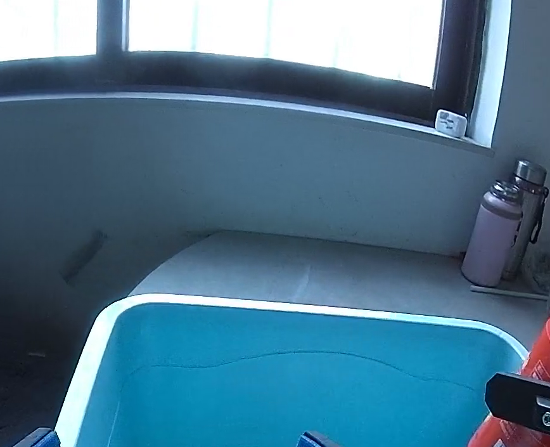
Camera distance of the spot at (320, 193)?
It's about 88.7 cm away.
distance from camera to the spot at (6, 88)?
I'd estimate 84.2 cm.
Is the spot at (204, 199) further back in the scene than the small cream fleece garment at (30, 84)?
I can't spot any small cream fleece garment.
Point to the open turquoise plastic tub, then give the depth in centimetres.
(124, 380), 29.3 cm
